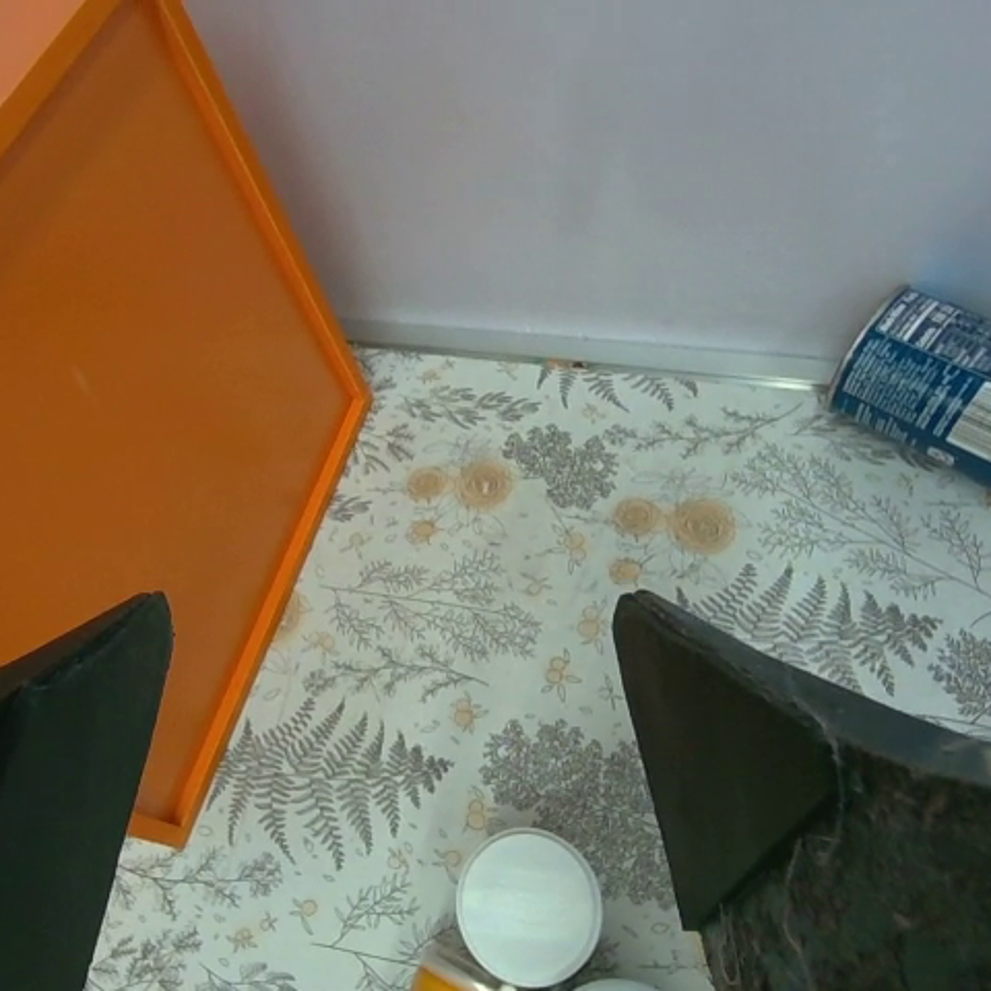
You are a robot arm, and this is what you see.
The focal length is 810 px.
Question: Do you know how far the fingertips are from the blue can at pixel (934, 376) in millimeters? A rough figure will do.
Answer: 422

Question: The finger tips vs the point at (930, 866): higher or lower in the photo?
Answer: higher

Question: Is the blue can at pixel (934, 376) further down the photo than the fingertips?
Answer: no

